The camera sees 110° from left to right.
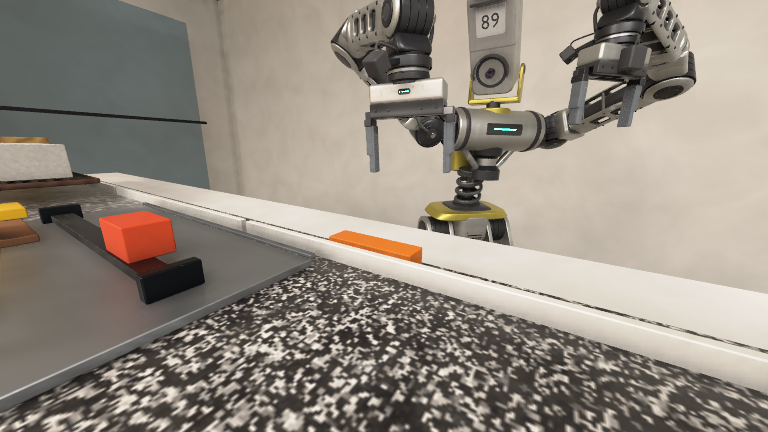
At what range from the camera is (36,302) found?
0.265m

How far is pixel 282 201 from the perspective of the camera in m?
3.505

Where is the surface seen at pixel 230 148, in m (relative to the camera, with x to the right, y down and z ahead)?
(-2.139, -0.941, 3.764)

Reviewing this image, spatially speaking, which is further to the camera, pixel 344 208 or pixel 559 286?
pixel 344 208

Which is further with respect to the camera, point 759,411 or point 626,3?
point 626,3

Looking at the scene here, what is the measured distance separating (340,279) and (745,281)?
2.384 m

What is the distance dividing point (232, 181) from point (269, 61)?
67.29 inches

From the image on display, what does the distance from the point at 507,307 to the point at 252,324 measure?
25.2 cm

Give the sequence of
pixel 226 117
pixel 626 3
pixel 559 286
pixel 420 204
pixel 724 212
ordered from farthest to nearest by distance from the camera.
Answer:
pixel 226 117 > pixel 420 204 > pixel 724 212 > pixel 626 3 > pixel 559 286

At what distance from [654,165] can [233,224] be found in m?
2.200

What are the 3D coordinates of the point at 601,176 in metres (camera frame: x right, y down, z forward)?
(1.401, -0.254, 1.739)

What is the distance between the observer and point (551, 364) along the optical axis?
0.702 feet

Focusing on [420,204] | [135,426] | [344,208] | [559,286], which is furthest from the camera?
[344,208]

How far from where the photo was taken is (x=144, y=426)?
0.162 metres

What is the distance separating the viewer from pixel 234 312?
0.896 ft

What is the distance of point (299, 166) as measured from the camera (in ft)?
10.510

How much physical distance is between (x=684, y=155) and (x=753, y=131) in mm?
256

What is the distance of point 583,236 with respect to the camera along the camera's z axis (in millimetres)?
1856

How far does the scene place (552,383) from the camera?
197mm

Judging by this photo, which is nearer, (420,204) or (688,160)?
(688,160)

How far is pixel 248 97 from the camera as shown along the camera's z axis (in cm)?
344.1

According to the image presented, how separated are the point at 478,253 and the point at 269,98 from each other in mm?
3459

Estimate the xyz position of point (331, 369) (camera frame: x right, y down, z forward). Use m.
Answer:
(-0.040, 0.117, 0.206)
